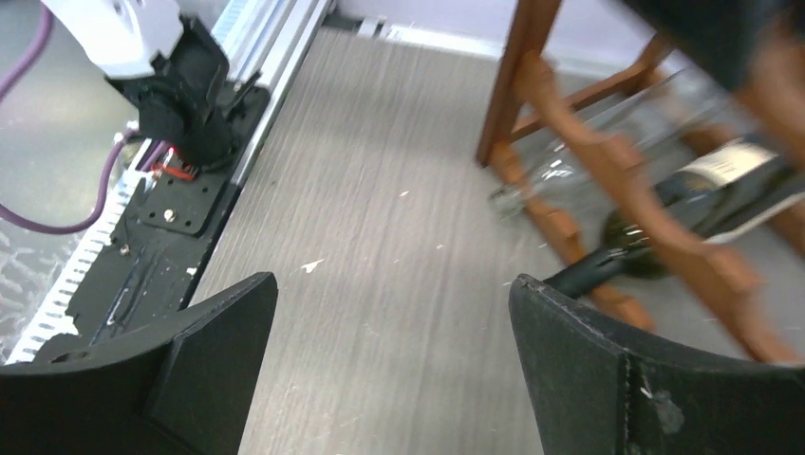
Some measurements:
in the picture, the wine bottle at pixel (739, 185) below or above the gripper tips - above
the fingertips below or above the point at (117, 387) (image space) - above
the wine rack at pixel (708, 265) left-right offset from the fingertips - 19 centimeters right
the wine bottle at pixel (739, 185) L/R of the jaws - right
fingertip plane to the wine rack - 6 centimeters
